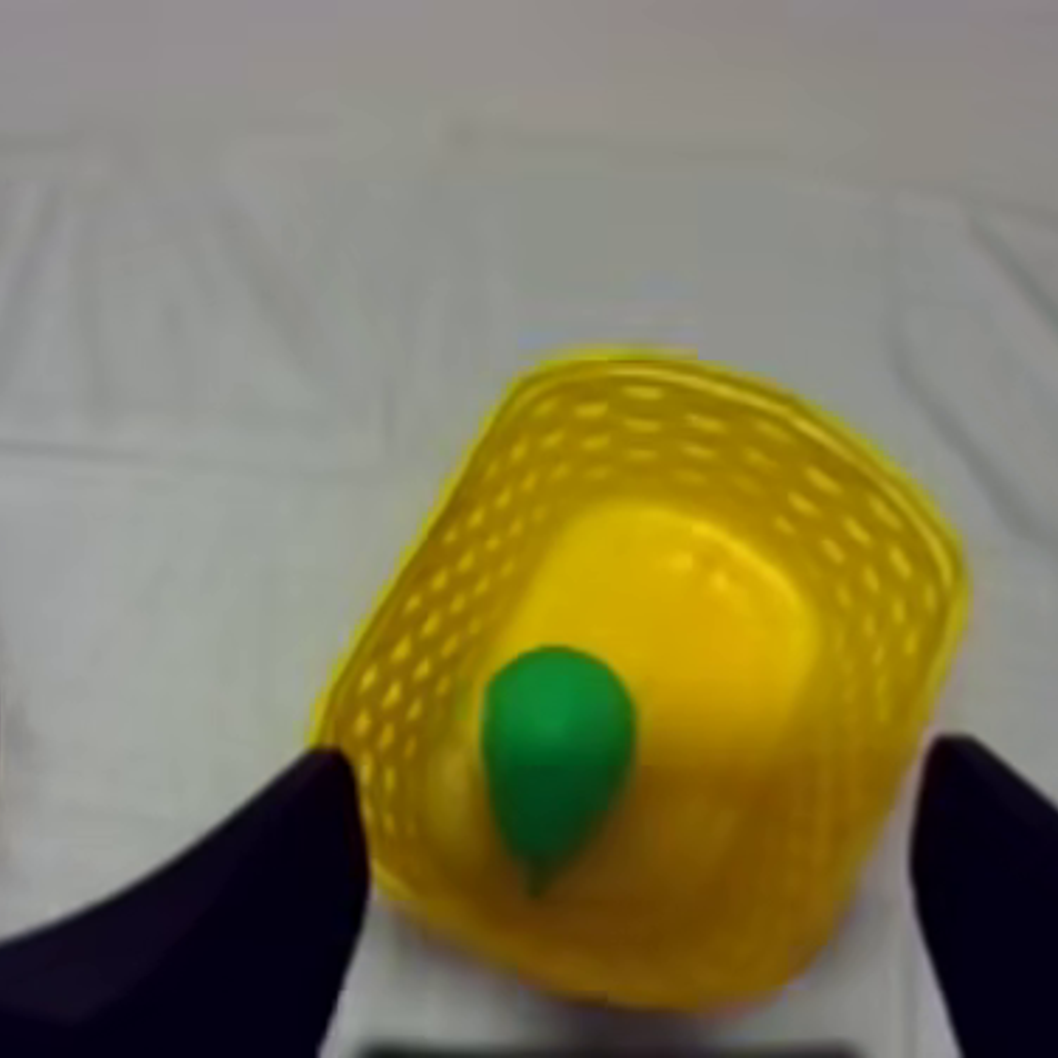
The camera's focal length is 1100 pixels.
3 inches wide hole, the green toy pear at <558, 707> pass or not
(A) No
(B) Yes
(B) Yes

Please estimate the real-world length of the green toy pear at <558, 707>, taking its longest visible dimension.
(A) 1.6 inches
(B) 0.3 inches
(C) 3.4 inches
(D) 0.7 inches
(C) 3.4 inches

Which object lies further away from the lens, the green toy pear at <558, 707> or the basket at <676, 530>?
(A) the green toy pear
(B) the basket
(B) the basket

